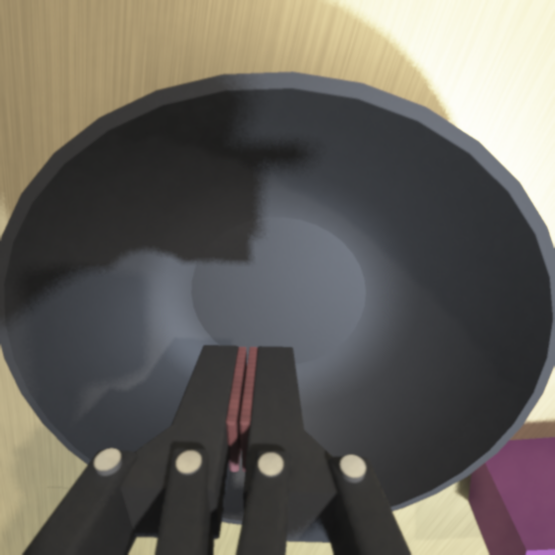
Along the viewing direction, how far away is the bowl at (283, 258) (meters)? About 0.147 meters
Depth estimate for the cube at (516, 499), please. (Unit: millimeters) About 172 millimeters
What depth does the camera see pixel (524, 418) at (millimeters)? About 123 millimeters
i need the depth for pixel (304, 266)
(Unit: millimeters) About 148 millimeters
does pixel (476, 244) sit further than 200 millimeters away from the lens No
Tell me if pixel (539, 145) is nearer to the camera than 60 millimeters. No
